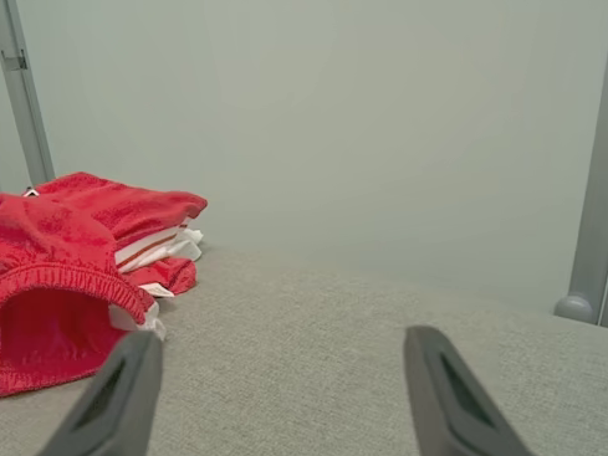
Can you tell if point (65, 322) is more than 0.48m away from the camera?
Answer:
No.
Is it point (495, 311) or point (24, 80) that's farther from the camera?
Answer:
Point (24, 80).
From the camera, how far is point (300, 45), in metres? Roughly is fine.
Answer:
About 0.81m.
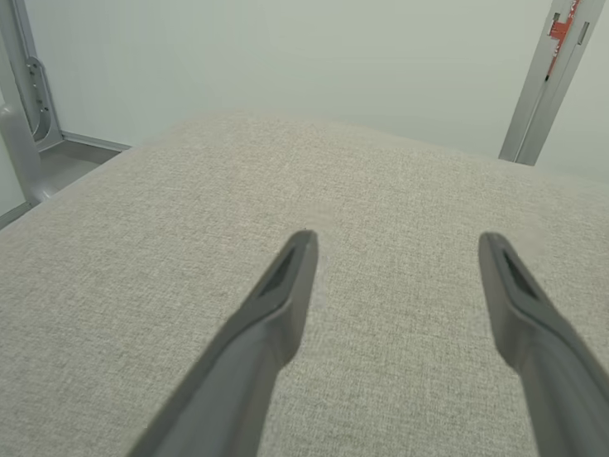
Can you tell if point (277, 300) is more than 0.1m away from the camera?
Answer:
No.
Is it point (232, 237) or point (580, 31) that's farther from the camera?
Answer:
Point (580, 31).
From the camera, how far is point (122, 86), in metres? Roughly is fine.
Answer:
About 0.91m.
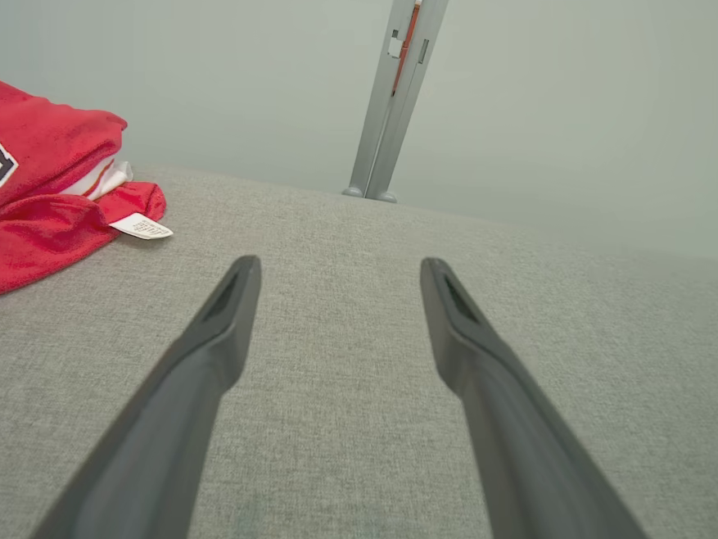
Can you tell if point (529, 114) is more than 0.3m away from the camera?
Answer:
Yes.
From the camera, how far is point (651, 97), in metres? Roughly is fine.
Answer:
About 0.68m.
